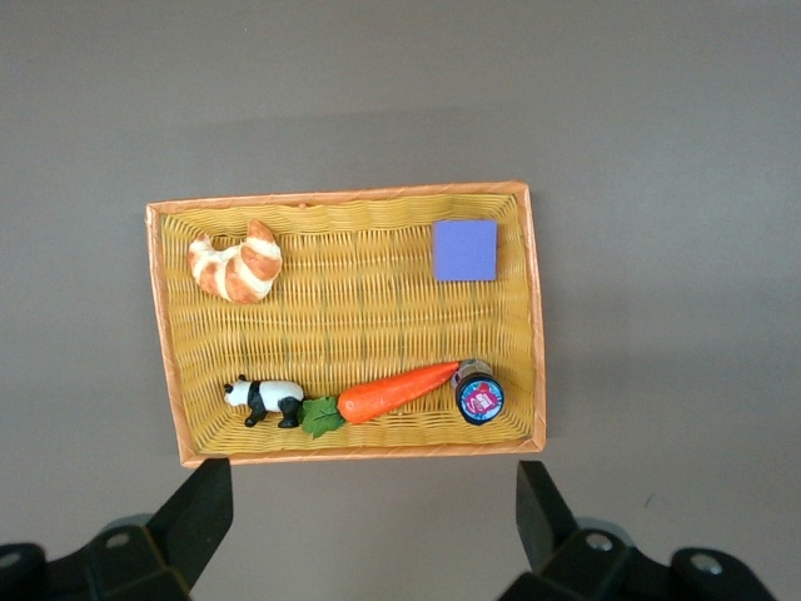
Prompt: How far into the scene is the basket, counting from the camera in inches?
Response: 22.0 in

Prompt: Along its longest axis, how long is the basket in inches?
Response: 15.6 in

Prompt: need width of the basket
In inches, please.
Response: 10.9 in

